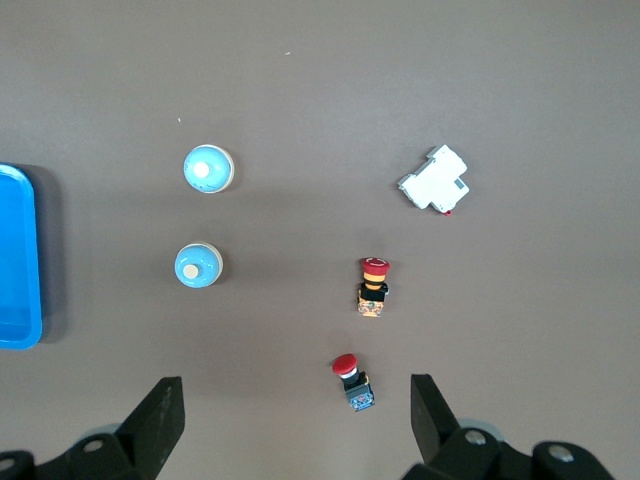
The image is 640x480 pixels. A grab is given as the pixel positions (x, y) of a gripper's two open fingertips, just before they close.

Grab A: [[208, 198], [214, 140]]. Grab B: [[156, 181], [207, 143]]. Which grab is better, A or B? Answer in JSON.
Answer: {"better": "A", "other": "slips"}

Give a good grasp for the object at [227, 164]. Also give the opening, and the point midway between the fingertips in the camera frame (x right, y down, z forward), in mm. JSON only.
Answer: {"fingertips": [[208, 138], [215, 199]], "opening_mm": 80, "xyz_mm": [-146, -96, 512]}

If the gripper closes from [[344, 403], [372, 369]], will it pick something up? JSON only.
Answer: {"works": true}

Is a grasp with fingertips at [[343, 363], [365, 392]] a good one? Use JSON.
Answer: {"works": false, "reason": "too_narrow"}

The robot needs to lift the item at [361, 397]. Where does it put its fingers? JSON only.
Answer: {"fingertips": [[337, 386], [372, 371]]}

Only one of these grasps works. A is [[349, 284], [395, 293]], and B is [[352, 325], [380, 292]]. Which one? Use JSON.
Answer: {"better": "A", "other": "finger_hits_object"}

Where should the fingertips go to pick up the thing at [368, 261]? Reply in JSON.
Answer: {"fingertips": [[352, 283], [393, 286]]}

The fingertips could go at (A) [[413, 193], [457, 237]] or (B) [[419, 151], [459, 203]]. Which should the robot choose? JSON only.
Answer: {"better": "B", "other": "finger_hits_object"}

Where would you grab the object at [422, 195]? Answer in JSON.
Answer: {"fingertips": [[403, 168], [451, 213]]}

